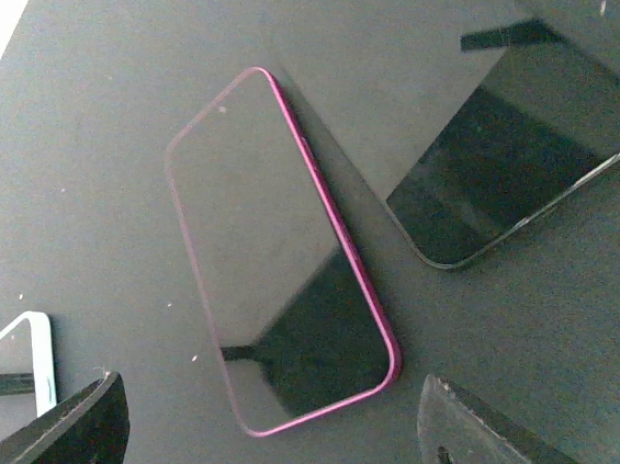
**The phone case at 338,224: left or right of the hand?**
Easy: right.

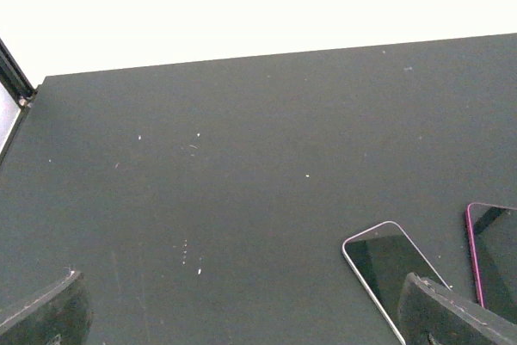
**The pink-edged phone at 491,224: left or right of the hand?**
Easy: right.

